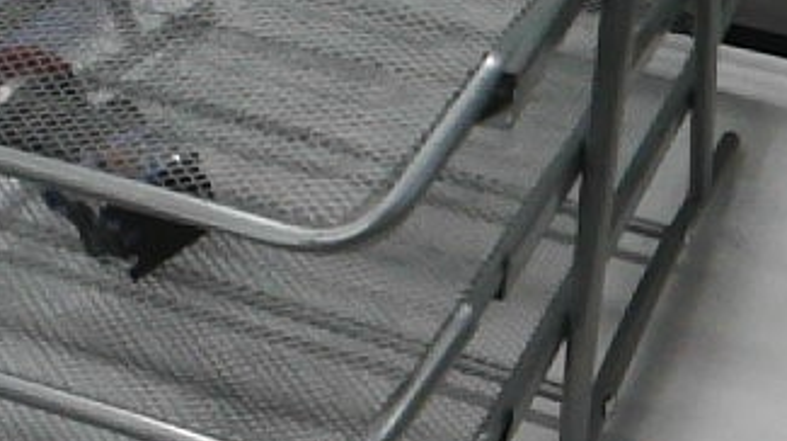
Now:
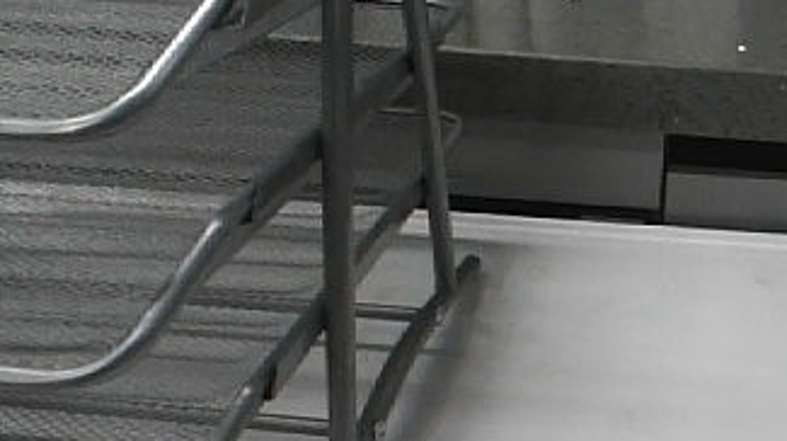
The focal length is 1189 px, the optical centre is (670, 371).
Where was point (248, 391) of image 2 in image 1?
[484, 437]
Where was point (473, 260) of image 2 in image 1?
[732, 138]
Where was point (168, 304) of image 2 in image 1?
[410, 410]
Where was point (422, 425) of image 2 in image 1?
[654, 377]
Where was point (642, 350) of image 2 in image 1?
out of view
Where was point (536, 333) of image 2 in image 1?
out of view
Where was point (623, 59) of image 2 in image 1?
out of view
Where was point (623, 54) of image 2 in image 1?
out of view
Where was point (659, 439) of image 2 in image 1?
out of view
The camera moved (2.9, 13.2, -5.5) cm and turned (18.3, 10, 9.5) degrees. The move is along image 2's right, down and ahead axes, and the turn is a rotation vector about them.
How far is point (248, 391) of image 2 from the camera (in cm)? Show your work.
Same point in image 1: (484, 437)
Lens distortion: small
Corrected for the turn = (484, 437) rotated by (-18.3, -10, -9.5) degrees = (288, 904)
Shift in y = 904 - 391 = 513 px
Pixels from centre = 904 - 371 = 533 px
Depth = (focal length · move down - pixels from centre · move ahead) / shift = (1189 · 13.2 - 533 · (-5.5)) / 513 = (15694.8 - (-2931.5)) / 513 = 18626.3 / 513 = 36.3 cm
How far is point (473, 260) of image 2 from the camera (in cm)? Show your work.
Same point in image 1: (732, 138)
Lens distortion: small
Corrected for the turn = (732, 138) rotated by (-18.3, -10, -9.5) degrees = (516, 531)
Shift in y = 531 - 260 = 271 px
Pixels from centre = 531 - 371 = 160 px
Depth = (focal length · move down - pixels from centre · move ahead) / shift = (1189 · 13.2 - 160 · (-5.5)) / 271 = (15694.8 - (-880)) / 271 = 16574.8 / 271 = 61.2 cm
